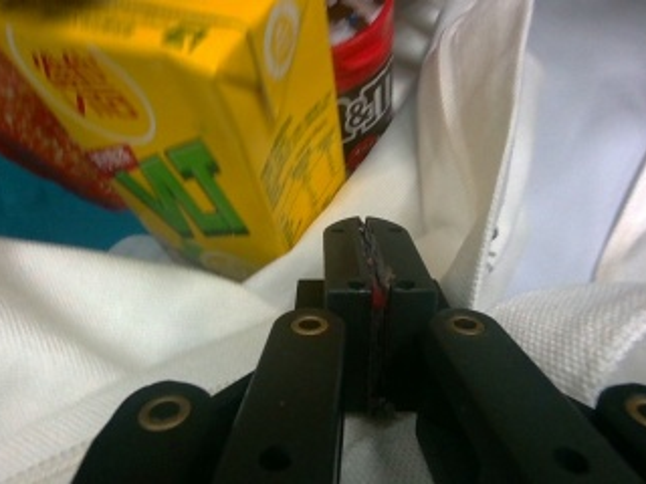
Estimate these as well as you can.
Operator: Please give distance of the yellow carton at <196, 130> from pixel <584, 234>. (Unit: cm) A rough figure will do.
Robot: 15 centimetres
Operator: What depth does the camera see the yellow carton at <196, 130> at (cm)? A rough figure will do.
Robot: 9 centimetres
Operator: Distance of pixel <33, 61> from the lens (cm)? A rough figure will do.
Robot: 9 centimetres
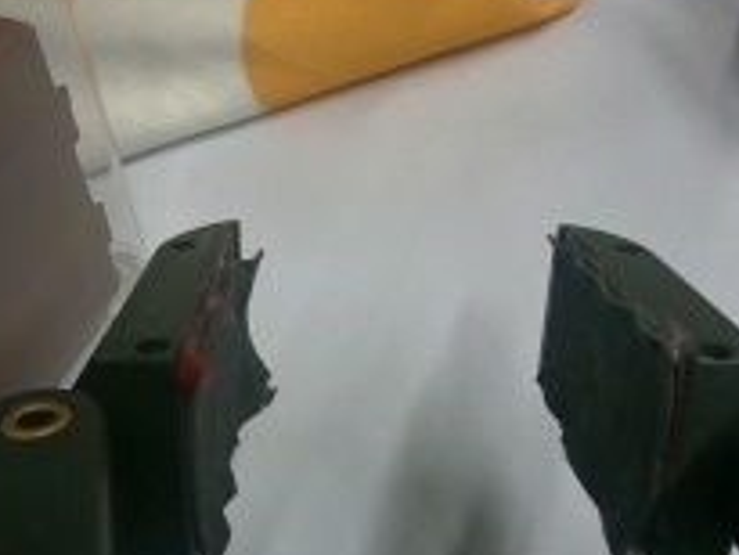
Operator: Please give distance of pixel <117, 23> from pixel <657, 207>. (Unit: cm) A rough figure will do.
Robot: 11 centimetres
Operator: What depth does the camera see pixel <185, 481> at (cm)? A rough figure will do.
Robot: 7 centimetres
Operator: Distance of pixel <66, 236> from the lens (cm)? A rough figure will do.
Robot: 11 centimetres
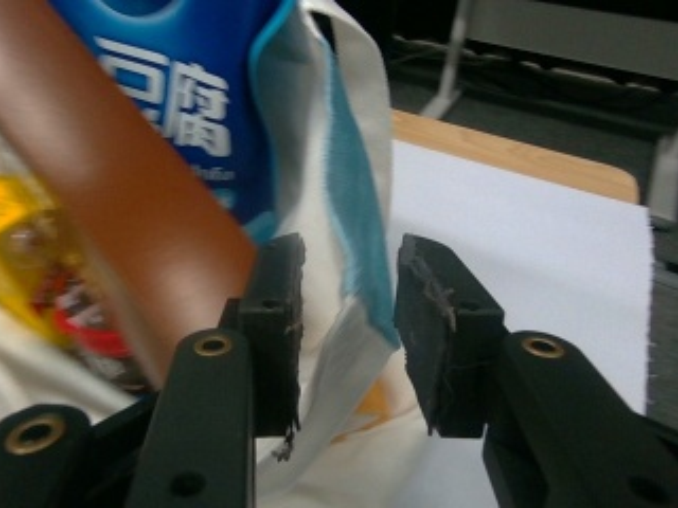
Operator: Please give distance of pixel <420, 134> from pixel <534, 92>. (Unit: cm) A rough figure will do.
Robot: 159 centimetres
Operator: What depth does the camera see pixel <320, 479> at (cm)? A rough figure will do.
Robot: 20 centimetres
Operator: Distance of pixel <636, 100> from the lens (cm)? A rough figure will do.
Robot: 181 centimetres
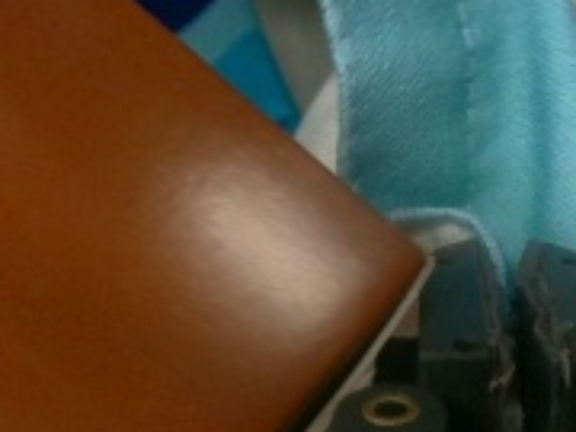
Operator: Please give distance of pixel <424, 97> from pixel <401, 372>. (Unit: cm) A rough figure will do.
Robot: 4 centimetres
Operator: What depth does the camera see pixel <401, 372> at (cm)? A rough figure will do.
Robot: 8 centimetres
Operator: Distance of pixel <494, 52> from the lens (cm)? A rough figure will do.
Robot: 10 centimetres
